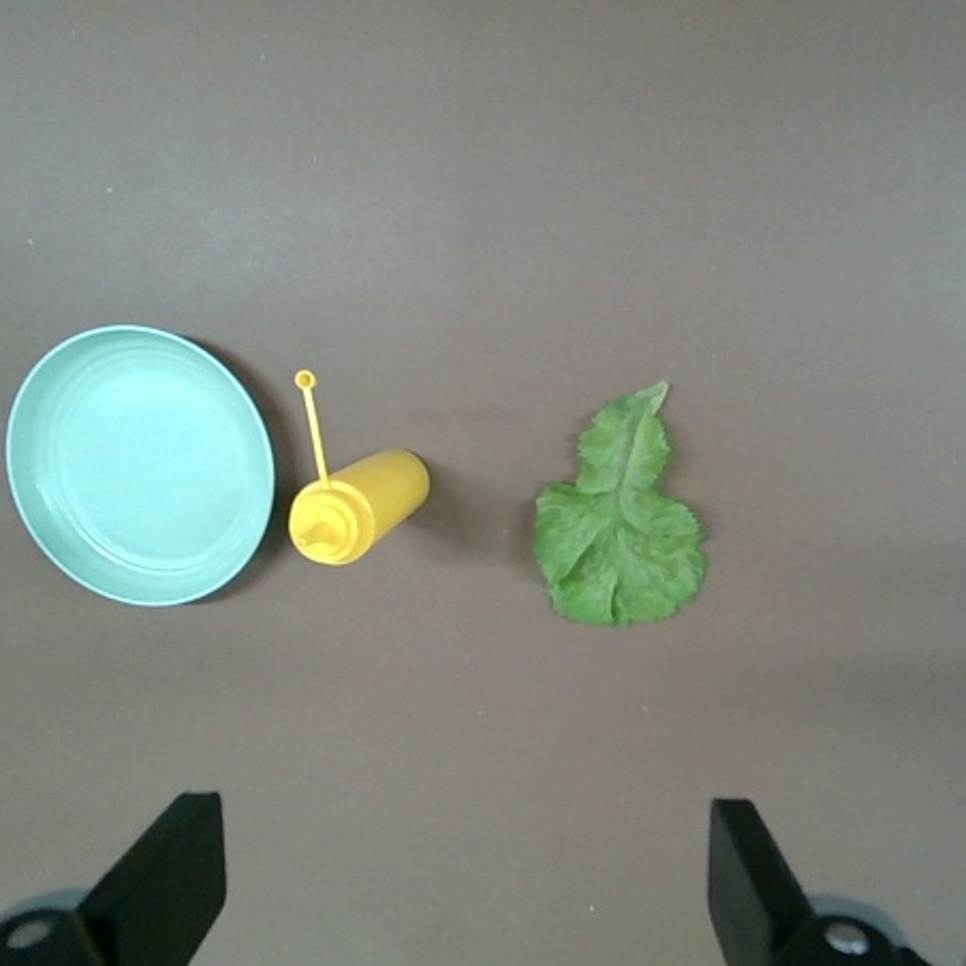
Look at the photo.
How far am I from the leaf located at (x=620, y=524), measured at the fingertips?
Options: 0.410 m | 0.675 m
Answer: 0.410 m
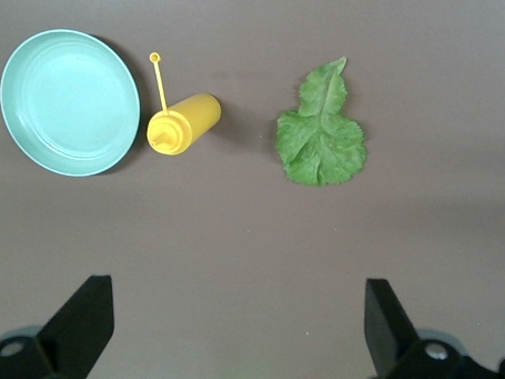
How far am I from the lettuce leaf located at (x=323, y=127), measured at the fingertips?
Options: 0.401 m | 0.189 m
Answer: 0.401 m
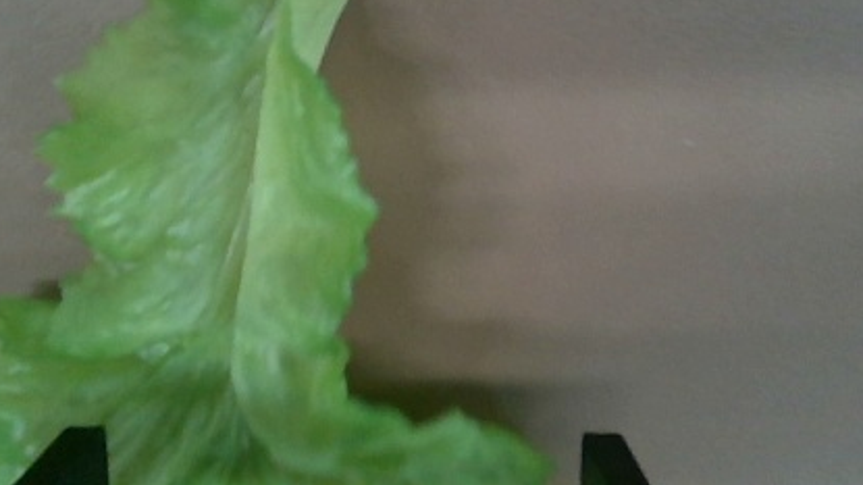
How far am I from the leaf located at (x=233, y=279), measured at the fingertips?
Options: 0.050 m | 0.025 m
Answer: 0.050 m
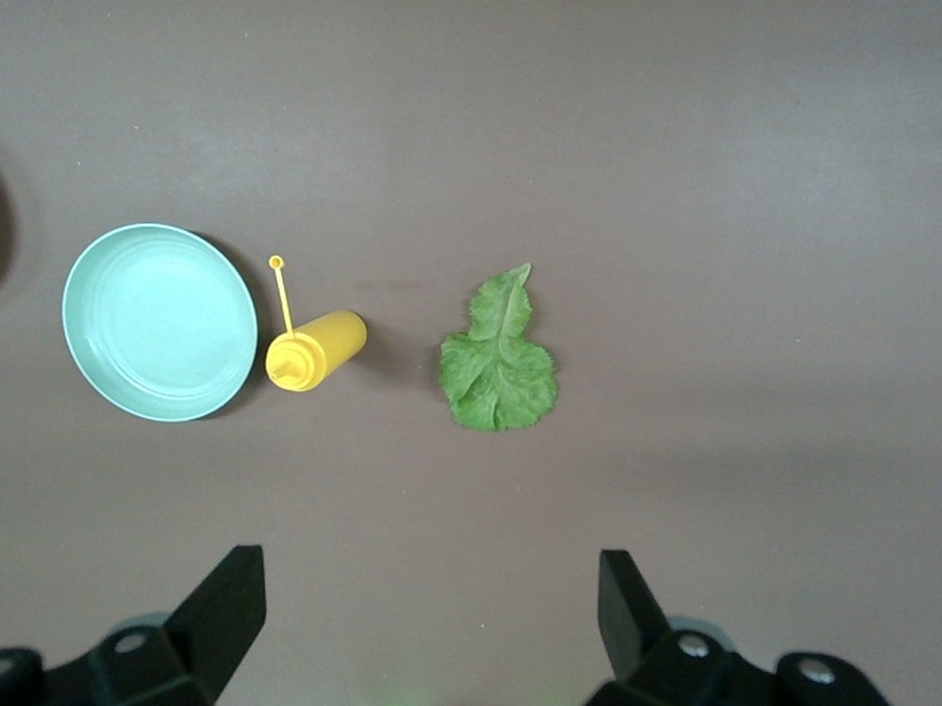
How far am I from the lettuce leaf located at (x=499, y=361), measured at the fingertips?
Options: 0.405 m | 0.855 m
Answer: 0.405 m
